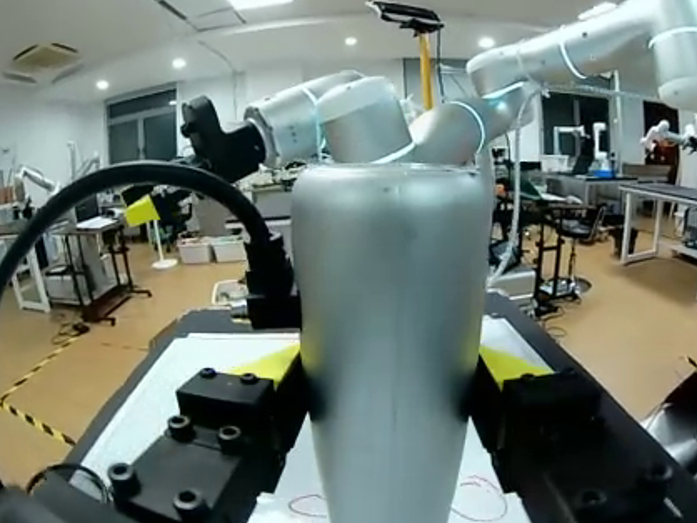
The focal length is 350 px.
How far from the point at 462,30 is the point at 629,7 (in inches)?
161.98

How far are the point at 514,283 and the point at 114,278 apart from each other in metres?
3.415

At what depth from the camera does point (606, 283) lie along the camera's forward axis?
2.281 metres

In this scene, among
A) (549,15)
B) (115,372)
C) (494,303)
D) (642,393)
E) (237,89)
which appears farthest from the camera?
(237,89)

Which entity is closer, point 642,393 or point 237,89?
point 642,393

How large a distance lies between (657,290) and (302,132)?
2940 mm

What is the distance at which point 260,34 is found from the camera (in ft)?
10.899

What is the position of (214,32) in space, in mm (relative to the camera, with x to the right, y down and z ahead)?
(-1590, -2460, 3109)

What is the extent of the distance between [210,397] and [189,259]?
405.0cm

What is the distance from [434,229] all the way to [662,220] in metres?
5.821

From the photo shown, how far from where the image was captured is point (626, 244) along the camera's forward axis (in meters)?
2.519

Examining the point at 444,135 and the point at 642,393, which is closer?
the point at 444,135

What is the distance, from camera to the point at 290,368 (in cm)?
10.0

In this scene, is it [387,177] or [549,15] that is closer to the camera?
[387,177]

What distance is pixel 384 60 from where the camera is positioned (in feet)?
15.012

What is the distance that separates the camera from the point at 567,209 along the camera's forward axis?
1.877 metres

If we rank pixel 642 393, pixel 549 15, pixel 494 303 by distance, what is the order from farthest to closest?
pixel 549 15
pixel 642 393
pixel 494 303

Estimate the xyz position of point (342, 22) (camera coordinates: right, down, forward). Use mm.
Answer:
(-138, -2578, 3199)

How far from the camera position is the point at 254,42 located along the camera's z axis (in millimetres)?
3589

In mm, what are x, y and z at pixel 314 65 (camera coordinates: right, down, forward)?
(-570, -2823, 4563)

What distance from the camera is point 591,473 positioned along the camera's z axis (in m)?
0.047

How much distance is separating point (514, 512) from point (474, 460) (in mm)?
77

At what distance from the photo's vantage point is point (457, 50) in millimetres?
4205
